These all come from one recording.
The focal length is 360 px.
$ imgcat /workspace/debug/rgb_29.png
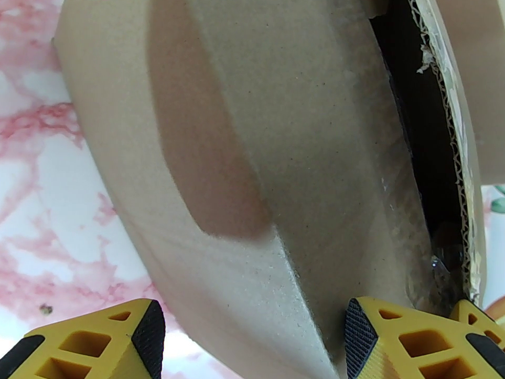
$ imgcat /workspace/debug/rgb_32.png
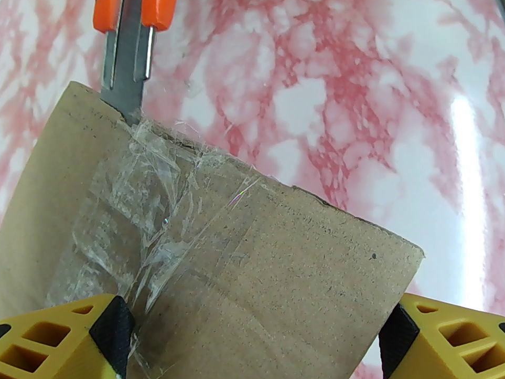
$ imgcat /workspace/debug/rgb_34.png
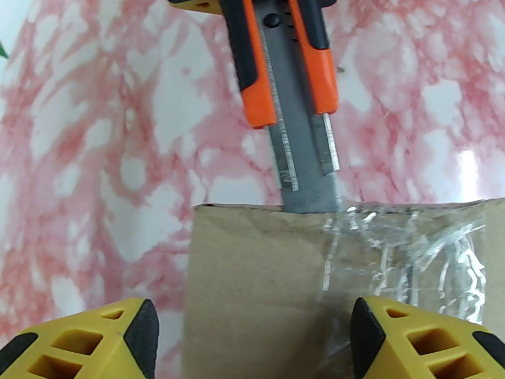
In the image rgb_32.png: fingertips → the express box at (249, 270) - 1.3 centimetres.
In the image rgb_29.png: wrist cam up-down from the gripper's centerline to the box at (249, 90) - Up by 5.7 centimetres.
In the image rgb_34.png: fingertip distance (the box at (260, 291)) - 1.6 centimetres.
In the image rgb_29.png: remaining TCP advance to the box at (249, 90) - 1.4 centimetres.
